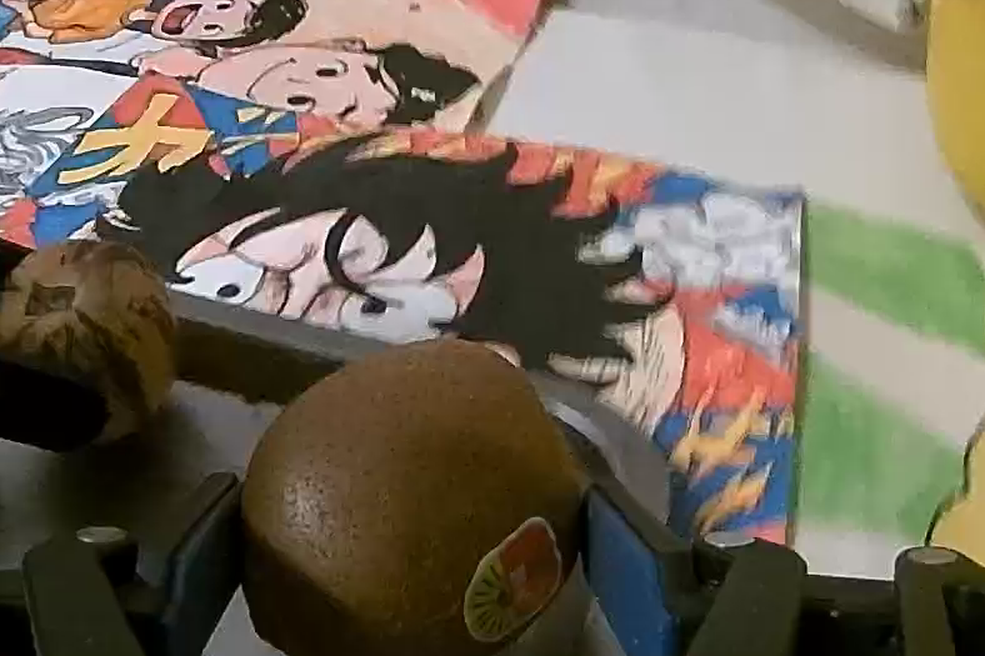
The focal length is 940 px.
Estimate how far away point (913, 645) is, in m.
0.068
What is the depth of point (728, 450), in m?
0.210
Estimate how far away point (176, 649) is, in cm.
9.7
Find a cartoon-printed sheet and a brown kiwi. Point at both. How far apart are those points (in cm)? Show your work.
Cartoon-printed sheet: pixel (359, 41), depth ≈ 42.4 cm
Brown kiwi: pixel (415, 492), depth ≈ 12.6 cm
Gap in the image plane ≈ 14.0 cm
Depth gap = 42.4 - 12.6 = 29.8 cm
Distance = √(gap in the image plane² + depth gap²) = √(14.0² + 29.8²) = 32.9 cm
